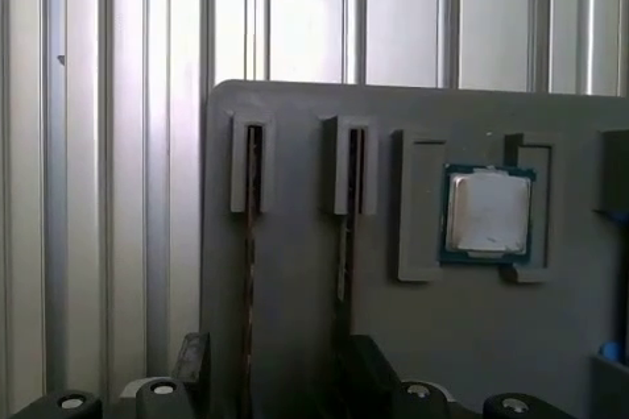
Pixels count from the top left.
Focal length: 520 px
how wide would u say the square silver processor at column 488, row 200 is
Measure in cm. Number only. 3.2
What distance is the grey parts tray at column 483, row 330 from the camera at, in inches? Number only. 8.2
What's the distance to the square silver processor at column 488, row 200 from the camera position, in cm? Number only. 19.5
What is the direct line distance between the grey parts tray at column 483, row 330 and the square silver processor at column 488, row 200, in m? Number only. 0.055
